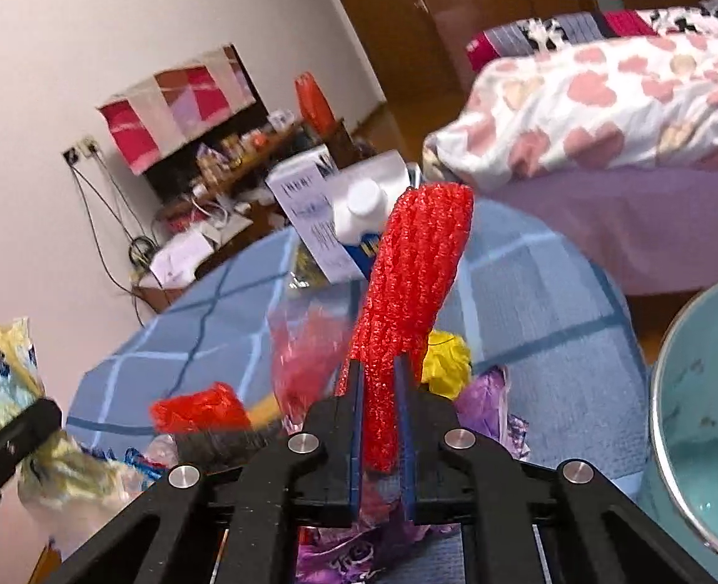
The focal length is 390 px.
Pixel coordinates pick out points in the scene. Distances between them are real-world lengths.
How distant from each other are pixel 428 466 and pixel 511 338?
19.0 centimetres

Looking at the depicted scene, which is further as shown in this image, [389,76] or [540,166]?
[389,76]

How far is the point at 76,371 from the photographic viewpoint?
3.992 feet

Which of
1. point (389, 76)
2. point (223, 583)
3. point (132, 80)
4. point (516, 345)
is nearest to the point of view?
point (223, 583)

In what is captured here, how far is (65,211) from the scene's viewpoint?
3.978ft

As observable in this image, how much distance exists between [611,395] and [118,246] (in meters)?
1.739

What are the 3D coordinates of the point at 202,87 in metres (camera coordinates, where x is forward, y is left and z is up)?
(1.622, 0.794, 1.003)

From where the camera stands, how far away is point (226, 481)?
0.236ft

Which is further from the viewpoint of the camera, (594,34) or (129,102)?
(129,102)

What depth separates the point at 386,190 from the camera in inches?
11.57

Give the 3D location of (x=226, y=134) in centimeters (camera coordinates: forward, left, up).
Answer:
(177.8, 68.7, 79.5)

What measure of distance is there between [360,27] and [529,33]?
279.5 cm

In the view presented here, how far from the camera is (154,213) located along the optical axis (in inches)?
62.72

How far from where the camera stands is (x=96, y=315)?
132.0 centimetres

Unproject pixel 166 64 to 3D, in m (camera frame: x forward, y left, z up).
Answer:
(1.606, 1.039, 1.183)

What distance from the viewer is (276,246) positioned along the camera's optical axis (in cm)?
53.1

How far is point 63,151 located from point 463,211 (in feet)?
5.722

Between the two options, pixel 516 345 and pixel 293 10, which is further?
pixel 293 10

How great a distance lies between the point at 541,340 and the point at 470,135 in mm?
585

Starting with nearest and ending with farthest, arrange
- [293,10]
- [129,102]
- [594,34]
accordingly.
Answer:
[594,34]
[129,102]
[293,10]

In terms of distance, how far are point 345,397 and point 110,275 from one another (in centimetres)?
166.6

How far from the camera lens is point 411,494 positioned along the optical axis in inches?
2.69

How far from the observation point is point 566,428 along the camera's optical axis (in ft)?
0.577
